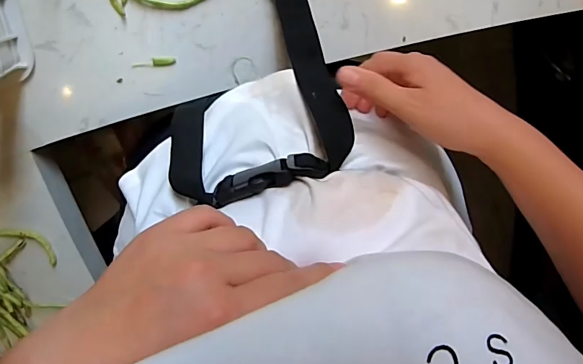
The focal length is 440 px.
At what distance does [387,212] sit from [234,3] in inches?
11.11

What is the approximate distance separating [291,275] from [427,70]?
0.192 metres

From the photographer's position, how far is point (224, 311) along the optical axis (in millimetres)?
190

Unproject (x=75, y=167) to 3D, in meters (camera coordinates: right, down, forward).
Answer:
(-0.477, -0.029, 0.897)

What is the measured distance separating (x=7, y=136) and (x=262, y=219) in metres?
0.366

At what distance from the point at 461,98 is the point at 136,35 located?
33.1 centimetres

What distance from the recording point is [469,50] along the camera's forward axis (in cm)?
121.4

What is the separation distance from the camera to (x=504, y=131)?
0.302 m

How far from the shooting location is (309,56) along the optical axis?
0.385 meters

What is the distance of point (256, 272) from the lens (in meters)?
0.217

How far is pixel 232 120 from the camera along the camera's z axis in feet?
1.237

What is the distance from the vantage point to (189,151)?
359mm

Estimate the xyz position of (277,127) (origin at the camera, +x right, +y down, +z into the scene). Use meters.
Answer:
(-0.011, -0.045, 0.364)

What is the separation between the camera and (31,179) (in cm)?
48.0

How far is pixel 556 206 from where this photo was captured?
0.980 feet

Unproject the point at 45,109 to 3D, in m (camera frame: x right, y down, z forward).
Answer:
(-0.282, -0.082, 0.446)

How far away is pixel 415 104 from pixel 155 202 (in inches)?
8.87
